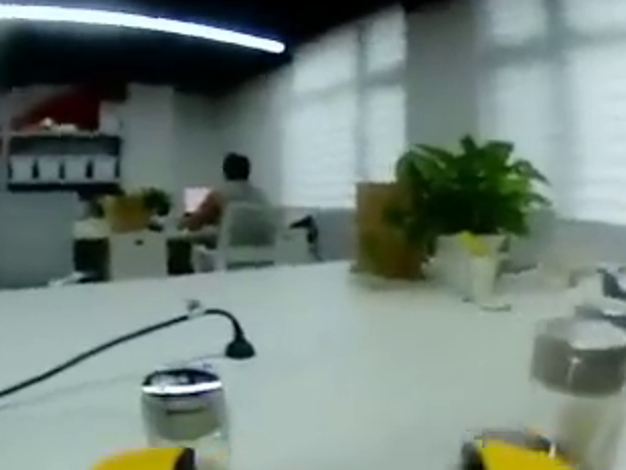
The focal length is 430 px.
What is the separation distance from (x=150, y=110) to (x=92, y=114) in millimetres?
792

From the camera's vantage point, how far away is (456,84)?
9.160ft

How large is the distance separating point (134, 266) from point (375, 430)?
263.2 cm

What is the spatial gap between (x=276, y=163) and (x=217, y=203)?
1.949 meters

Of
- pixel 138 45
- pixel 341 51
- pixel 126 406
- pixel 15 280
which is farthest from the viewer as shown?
pixel 138 45

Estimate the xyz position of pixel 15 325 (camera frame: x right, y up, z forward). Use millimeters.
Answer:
(-483, -134, 548)

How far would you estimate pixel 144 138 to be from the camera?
4.934 metres

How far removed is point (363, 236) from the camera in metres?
1.156

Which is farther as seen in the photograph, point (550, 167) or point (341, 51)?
point (341, 51)

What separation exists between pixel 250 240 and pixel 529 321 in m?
2.133

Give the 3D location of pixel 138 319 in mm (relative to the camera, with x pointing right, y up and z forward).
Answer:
(-287, -133, 643)

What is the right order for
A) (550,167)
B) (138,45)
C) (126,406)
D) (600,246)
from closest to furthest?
(126,406), (600,246), (550,167), (138,45)

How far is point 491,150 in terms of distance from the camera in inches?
36.55

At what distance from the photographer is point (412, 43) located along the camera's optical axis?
3091 mm

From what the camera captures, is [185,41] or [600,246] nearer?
[600,246]

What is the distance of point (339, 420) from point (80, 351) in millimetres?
351

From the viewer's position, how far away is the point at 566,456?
158 millimetres

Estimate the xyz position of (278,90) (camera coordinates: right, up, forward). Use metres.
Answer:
(-0.402, 1.661, 4.653)

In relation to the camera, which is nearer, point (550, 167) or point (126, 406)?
point (126, 406)

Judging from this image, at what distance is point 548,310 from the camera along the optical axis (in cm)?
72.6

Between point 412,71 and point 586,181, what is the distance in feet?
5.329

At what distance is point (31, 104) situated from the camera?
400.3cm

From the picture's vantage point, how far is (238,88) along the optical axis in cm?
545.8
